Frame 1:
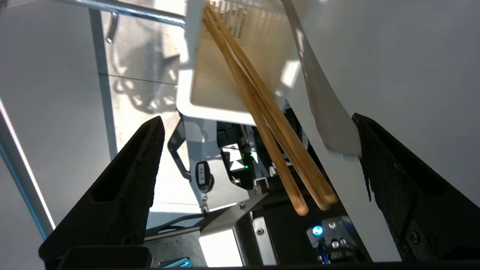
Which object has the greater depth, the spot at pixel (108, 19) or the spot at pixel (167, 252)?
the spot at pixel (108, 19)
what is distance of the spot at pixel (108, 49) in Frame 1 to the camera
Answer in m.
about 0.735 m
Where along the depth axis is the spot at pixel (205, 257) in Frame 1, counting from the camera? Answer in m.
about 0.373 m
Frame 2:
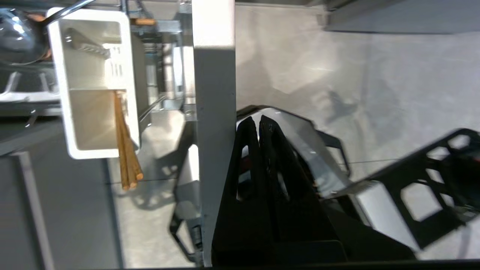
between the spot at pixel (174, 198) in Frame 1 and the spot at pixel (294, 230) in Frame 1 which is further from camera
the spot at pixel (174, 198) in Frame 1
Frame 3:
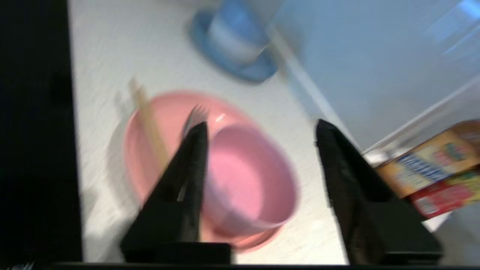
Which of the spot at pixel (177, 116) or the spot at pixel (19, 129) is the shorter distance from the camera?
the spot at pixel (19, 129)
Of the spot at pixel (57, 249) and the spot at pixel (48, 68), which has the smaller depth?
the spot at pixel (57, 249)
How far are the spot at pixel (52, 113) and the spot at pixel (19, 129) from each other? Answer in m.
about 0.025 m
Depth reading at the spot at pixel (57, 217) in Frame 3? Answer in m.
about 0.156 m
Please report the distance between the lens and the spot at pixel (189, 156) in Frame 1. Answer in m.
about 0.703 m
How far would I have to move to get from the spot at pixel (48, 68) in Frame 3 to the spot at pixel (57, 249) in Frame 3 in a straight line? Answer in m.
about 0.164 m
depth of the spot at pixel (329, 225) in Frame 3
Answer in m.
about 0.276 m
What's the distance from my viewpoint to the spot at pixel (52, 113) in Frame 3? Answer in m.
about 0.197 m
